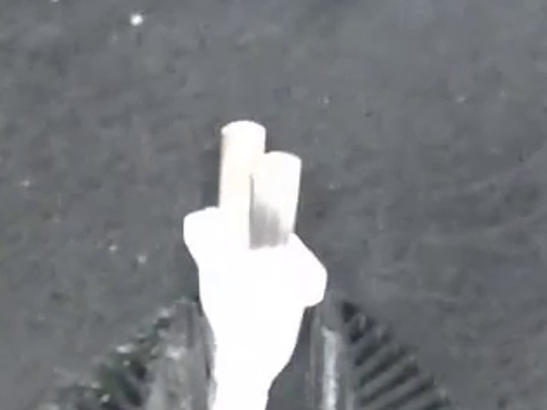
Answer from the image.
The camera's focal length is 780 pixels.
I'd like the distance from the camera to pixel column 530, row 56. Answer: The depth is 124 mm.
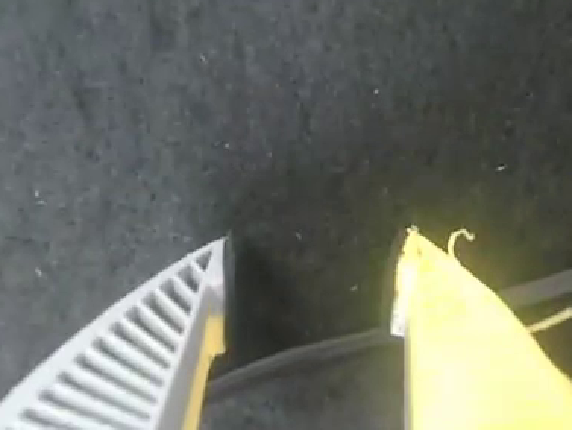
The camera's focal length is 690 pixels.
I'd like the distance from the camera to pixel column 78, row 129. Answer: The depth is 127 mm.
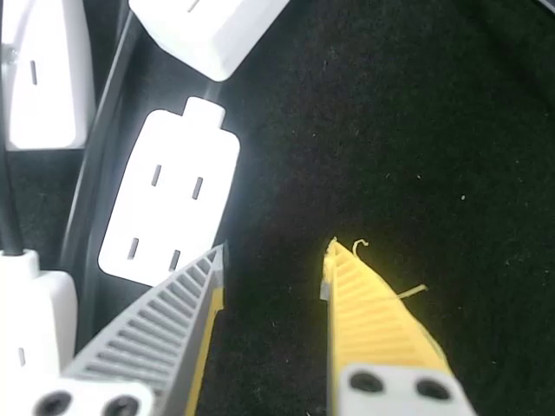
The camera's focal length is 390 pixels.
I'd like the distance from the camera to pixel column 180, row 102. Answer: The depth is 123 mm.
